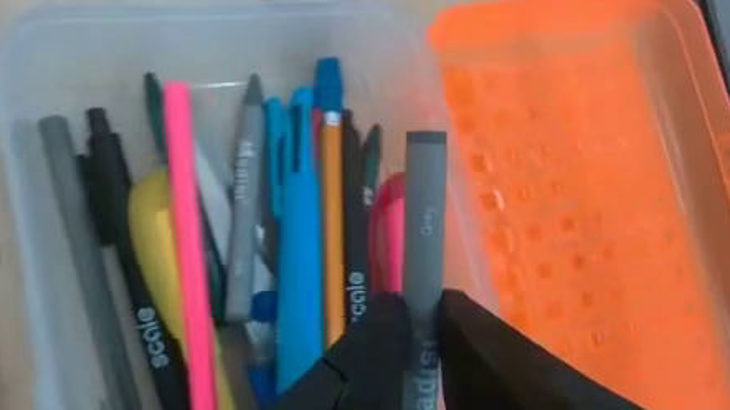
[request] Can you tell how far the spot at [352, 295] is from the camera (mm)?
[reply] 169 mm
[request] Estimate depth: the spot at [597, 331]. Measure in mm.
[reply] 221 mm
[request] I'm wondering how far the spot at [648, 306] is from the spot at [380, 389]. Measure in mm.
[reply] 206 mm
[request] The spot at [648, 306] is less than 320 mm from camera, true?
[reply] Yes
[request] Is the spot at [380, 389] nearer than 50 mm to the camera or not?
[reply] No
[request] Of the spot at [544, 331] and the spot at [408, 243], which is a longer way from the camera?
[reply] The spot at [544, 331]
